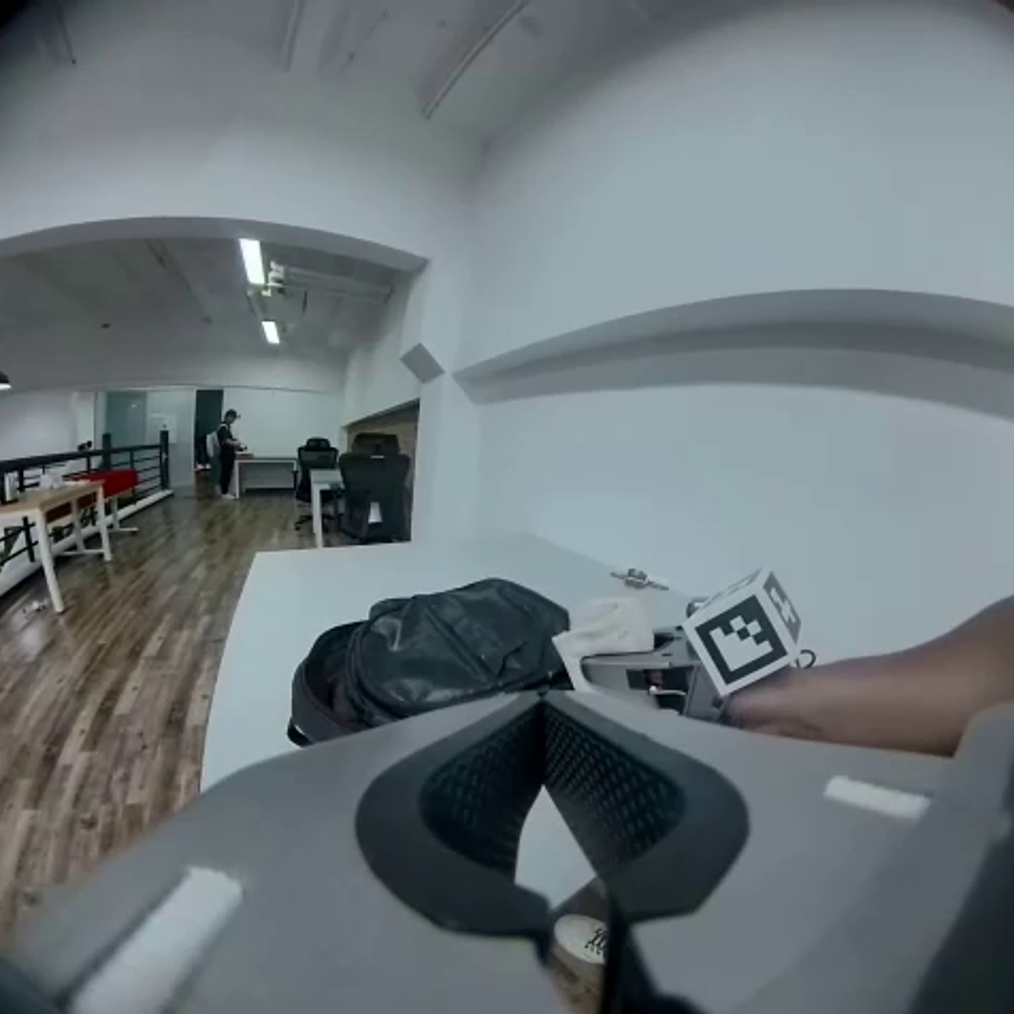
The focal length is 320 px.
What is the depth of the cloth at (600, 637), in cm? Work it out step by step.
Physical size: about 10.1 cm
Edges: (562, 663), (646, 608)
Apparent size = sqrt((646 - 562)^2 + (663 - 608)^2) = 100 px
Distance = focal length * physical size / apparent size = 320 * 10.1 / 100 = 32.3 cm
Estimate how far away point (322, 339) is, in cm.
438.2
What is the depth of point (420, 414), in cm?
186.2
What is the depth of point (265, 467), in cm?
446.4
